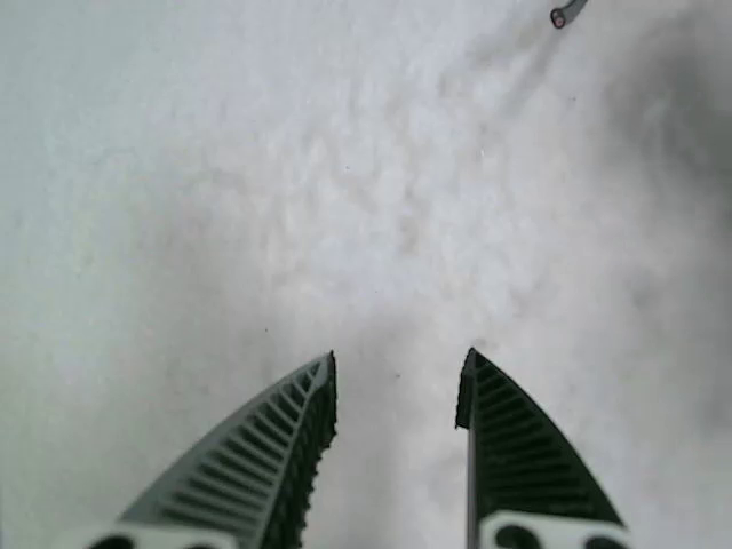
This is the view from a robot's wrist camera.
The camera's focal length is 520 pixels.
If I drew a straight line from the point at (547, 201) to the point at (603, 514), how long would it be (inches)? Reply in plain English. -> The straight-line distance between the point at (547, 201) and the point at (603, 514) is 4.2 inches.
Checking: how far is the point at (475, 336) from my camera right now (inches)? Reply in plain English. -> The range from the camera to the point at (475, 336) is 6.4 inches.
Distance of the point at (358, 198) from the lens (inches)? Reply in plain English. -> In this image, the depth of the point at (358, 198) is roughly 7.3 inches.
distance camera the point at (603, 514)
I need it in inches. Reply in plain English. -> In camera coordinates, the point at (603, 514) has a depth of 3.2 inches.
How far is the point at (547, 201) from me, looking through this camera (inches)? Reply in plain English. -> The point at (547, 201) has a depth from the camera of 6.5 inches.
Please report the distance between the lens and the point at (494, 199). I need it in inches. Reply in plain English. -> The depth of the point at (494, 199) is 6.7 inches.
